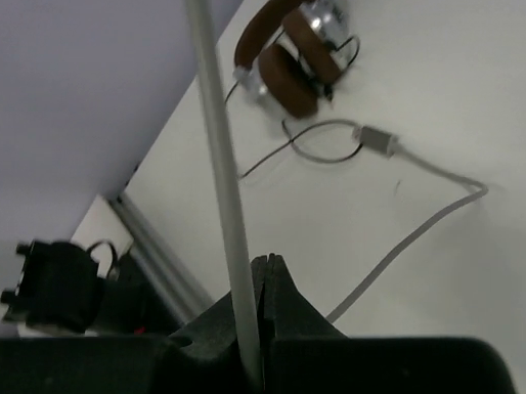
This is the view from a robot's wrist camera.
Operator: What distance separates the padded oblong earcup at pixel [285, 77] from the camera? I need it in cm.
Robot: That's 38.1 cm.
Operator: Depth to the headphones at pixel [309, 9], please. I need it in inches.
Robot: 15.1 in or so.
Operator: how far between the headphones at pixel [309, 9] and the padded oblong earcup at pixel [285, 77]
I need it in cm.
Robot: About 7.0 cm, straight-line.
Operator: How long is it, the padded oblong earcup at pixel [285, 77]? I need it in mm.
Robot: My estimate is 79 mm.
